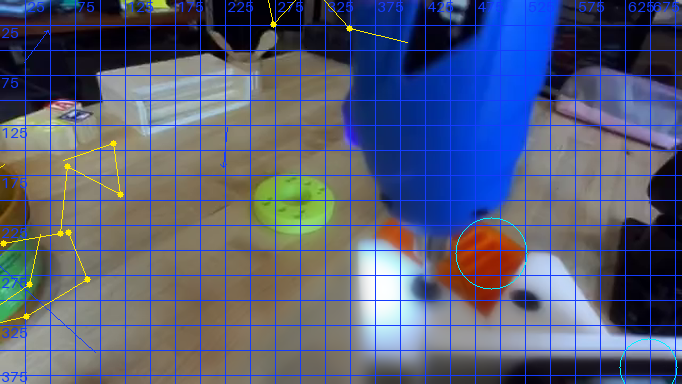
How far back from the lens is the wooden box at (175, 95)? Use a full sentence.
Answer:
Along the camera's viewing axis, the wooden box at (175, 95) is 571 millimetres out.
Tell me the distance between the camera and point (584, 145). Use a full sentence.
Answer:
In this image, the depth of point (584, 145) is roughly 696 millimetres.
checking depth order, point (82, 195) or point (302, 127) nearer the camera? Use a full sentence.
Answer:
In the comparison between point (82, 195) and point (302, 127), the closer to the camera is point (82, 195).
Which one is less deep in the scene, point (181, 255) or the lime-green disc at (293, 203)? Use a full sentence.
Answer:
Point (181, 255) and the lime-green disc at (293, 203) differ in depth, and the closer of them is point (181, 255).
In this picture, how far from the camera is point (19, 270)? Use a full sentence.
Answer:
The estimated depth of point (19, 270) from the camera is 272 millimetres.
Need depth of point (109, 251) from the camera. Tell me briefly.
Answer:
The scene depth at point (109, 251) is 367 millimetres.
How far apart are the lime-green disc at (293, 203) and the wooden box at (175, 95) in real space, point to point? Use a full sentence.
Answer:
The segment joining the lime-green disc at (293, 203) and the wooden box at (175, 95) has a length of 272 millimetres.
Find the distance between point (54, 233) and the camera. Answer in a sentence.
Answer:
The distance from the camera to point (54, 233) comes out to 376 millimetres.
